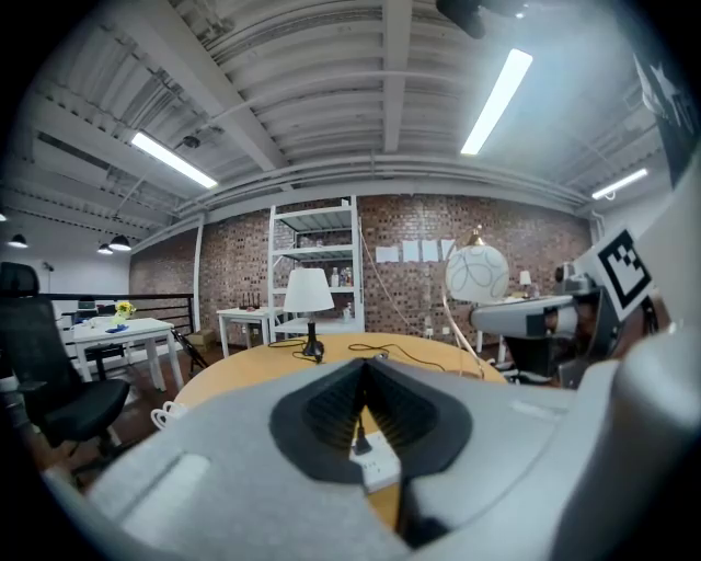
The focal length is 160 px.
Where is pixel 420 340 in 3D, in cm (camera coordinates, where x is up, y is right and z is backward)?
(-30.5, 32.2, -75.0)

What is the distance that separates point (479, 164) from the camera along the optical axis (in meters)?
1.504

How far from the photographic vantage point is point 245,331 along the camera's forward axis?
81.05 inches

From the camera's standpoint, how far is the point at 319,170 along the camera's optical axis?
181.7 cm

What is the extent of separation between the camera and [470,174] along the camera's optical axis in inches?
64.71

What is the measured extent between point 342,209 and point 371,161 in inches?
29.18

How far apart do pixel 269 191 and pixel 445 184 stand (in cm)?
258.4

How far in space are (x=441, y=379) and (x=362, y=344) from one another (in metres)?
0.720

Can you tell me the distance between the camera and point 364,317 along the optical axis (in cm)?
200.0

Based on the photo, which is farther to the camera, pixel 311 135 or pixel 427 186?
pixel 427 186

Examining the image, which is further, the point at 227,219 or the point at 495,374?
the point at 227,219

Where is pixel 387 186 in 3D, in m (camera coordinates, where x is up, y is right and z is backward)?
(1.244, 0.439, -2.033)

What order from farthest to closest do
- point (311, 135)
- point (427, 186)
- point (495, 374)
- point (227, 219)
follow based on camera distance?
point (227, 219) → point (427, 186) → point (311, 135) → point (495, 374)

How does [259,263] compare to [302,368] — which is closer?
[302,368]

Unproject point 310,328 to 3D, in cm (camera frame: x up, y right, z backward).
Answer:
(-20.5, -18.2, -64.9)

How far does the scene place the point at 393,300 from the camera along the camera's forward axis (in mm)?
1990

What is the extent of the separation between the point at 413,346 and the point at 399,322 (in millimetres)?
1353

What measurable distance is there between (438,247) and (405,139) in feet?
4.675

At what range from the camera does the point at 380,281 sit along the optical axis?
2.003 meters

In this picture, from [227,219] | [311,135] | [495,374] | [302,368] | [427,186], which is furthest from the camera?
[227,219]

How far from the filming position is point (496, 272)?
23.2 centimetres

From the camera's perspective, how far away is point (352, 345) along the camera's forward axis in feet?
2.399

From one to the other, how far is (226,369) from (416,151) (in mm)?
2760
